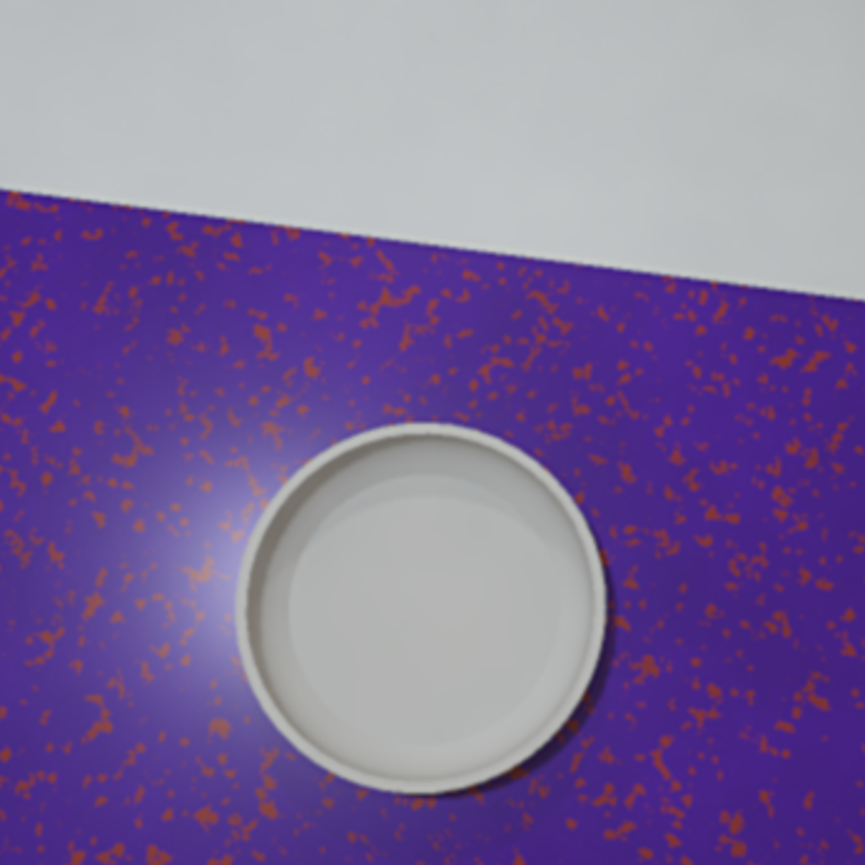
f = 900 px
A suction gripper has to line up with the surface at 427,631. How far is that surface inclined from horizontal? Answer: 0°
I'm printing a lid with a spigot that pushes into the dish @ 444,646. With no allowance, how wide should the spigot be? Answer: 0.11 m
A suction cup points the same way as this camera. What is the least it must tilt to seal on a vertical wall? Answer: 73°
